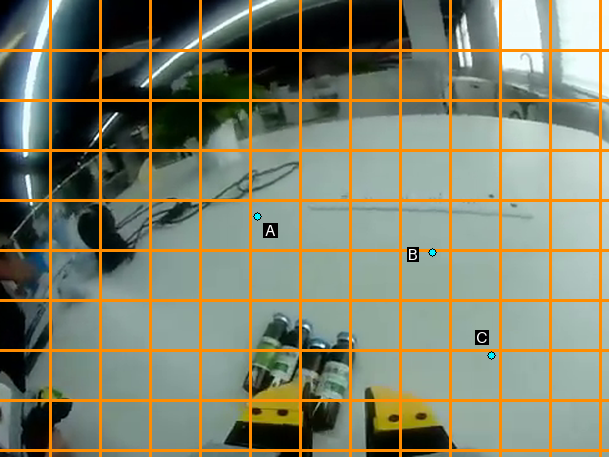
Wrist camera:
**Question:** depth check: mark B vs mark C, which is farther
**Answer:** Mark B

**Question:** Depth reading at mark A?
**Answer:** ~405mm

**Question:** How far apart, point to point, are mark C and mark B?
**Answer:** ~119mm

